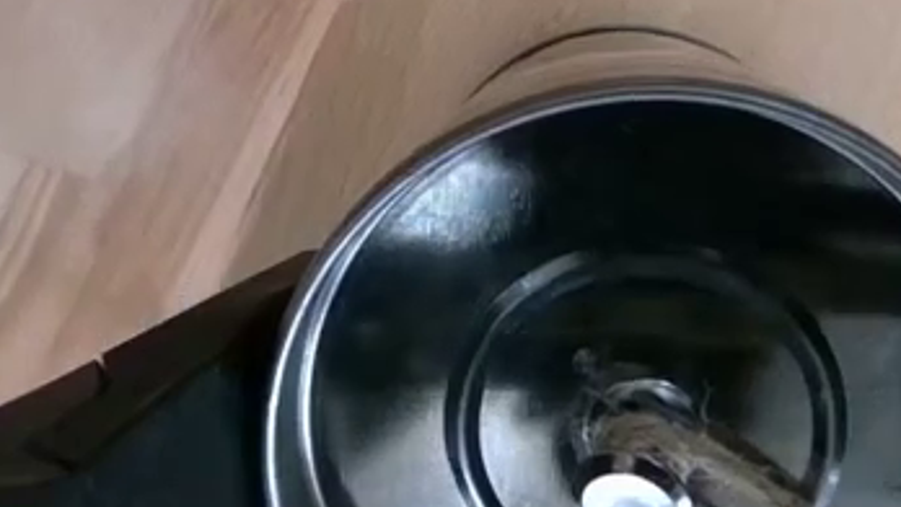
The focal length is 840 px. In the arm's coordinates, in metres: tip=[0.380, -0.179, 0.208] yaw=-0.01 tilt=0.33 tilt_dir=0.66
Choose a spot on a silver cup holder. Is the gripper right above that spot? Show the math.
Silver cup holder: pixel (645, 347)
Spot straight below the gripper: (651, 284)
Error right in the picture ≈ -0.009 m
Error up in the picture ≈ 0.001 m
Picture right, in the arm's axes = (cos(yaw), sin(yaw)) = (cos(-0.01), sin(-0.01)) = (1.000, -0.010)
Picture up, in the arm's axes = (-sin(yaw), cos(yaw)) = (0.010, 1.000)
Move = error right × picture right + error up × picture up = -0.009 × (1.000, -0.010) + 0.001 × (0.010, 1.000) = (-0.009, 0.001) m
Goal = tip + move = (0.380, -0.179) + (-0.009, 0.001) = (0.371, -0.178) m
Length of the move = √((-0.009)² + 0.001²) = 0.009 m
Lined up (within 0.02 m)? 0.009 < 0.02, so yes
